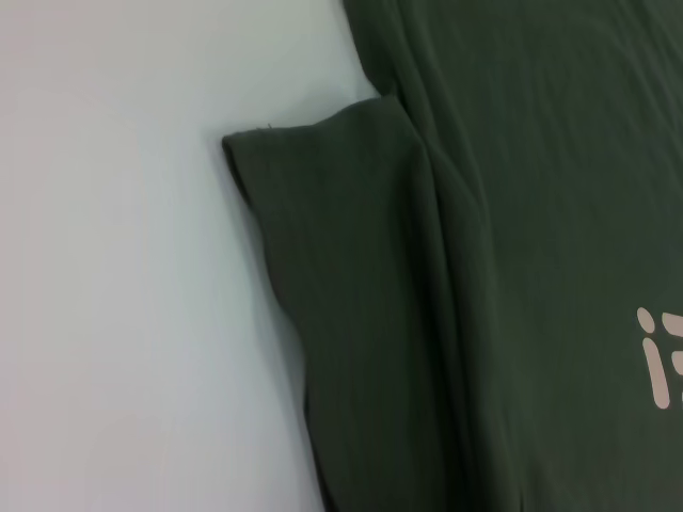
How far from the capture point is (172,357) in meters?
0.181

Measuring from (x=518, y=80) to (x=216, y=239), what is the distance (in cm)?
21.1

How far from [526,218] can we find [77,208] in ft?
0.640

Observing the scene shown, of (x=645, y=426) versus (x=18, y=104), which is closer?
(x=18, y=104)

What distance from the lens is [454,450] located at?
0.223m

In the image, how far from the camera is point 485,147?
30.0 centimetres

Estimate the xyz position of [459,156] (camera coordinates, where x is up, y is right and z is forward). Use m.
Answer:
(0.045, 0.054, 0.280)

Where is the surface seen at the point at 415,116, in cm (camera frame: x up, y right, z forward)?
(6.1, 3.4, 27.6)

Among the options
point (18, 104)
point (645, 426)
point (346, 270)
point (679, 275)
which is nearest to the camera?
point (18, 104)

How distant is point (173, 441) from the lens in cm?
17.3

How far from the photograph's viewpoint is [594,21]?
1.399 ft

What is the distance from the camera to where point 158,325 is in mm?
183

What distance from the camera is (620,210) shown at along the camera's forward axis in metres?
0.347

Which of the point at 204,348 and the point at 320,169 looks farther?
the point at 320,169

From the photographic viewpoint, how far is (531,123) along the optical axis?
0.332m

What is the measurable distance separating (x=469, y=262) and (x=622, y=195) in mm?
151

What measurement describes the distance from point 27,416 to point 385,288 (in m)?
0.123

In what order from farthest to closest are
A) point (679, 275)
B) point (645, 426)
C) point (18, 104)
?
point (679, 275) > point (645, 426) > point (18, 104)

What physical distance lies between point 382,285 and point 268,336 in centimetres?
5.2

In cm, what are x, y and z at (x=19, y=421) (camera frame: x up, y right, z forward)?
(-3.8, -7.4, 15.5)

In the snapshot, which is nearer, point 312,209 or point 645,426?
point 312,209

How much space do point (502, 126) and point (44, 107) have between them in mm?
208

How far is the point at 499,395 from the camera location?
237 millimetres
